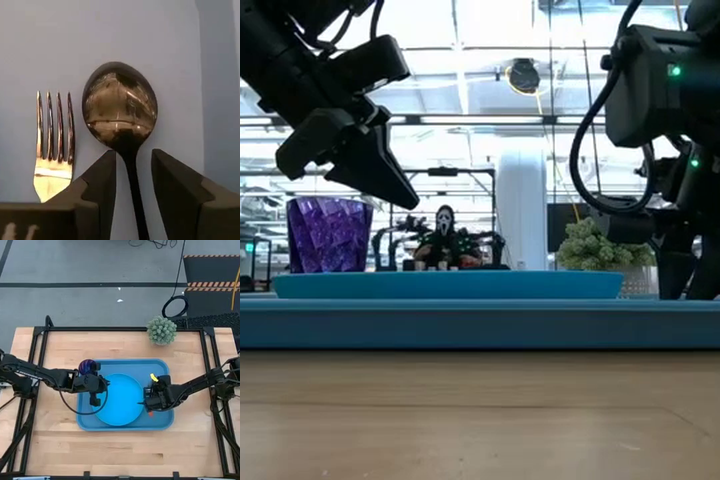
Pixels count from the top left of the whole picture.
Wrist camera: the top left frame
right of the claw: the fork at [53, 178]? True or false? False.
Relative to the gripper, where exactly is the dark spoon at [119, 106]: left/right, above/below, ahead/behind? Left by 0.3 inches, up by 1.0 inches, forward by 0.3 inches.
How much up-down offset separates the fork at [53, 178] from the TCP's approach line in the tool frame? Down by 0.5 inches.
